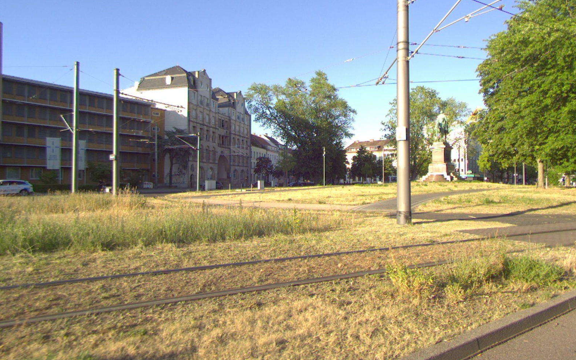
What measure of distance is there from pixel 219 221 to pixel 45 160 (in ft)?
161

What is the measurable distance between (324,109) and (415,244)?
64338 mm

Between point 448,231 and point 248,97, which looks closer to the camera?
point 448,231

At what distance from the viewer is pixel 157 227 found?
8.60 metres

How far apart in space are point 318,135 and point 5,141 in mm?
49171

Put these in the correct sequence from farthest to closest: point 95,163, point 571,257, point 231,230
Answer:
point 95,163 → point 231,230 → point 571,257

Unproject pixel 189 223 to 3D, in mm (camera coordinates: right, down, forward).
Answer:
(-2624, 1101, 9584)

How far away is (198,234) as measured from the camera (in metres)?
8.64

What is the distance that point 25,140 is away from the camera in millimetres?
55275

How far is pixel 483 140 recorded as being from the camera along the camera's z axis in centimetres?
3939

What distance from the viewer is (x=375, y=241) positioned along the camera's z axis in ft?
27.5

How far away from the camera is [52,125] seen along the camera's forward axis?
58.2m

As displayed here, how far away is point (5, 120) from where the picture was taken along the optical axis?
53121 millimetres

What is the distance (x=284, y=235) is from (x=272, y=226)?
5.22ft

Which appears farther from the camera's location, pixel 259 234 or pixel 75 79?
pixel 75 79

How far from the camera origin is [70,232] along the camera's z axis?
7.59 metres

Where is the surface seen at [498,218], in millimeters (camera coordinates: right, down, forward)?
(7380, 1317, 12902)

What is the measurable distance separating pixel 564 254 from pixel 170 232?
7.68 metres

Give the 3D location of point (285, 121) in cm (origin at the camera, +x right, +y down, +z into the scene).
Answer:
(-47, -1057, 6762)

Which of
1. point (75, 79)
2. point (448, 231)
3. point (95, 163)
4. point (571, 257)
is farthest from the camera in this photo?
point (95, 163)

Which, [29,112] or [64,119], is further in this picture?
[64,119]

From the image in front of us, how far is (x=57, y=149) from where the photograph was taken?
48.2 m

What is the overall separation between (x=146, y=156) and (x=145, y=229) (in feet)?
221
